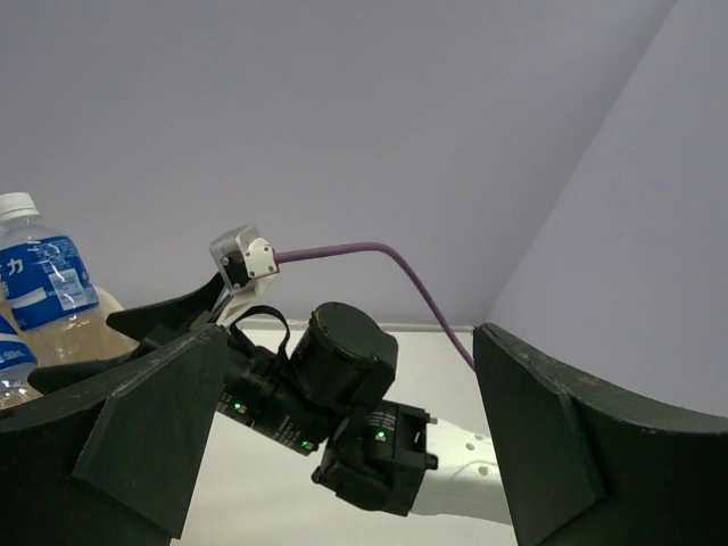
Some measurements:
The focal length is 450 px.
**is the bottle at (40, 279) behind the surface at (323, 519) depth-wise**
No.

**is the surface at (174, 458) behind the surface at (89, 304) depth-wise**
No.

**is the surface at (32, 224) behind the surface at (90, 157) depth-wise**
No.

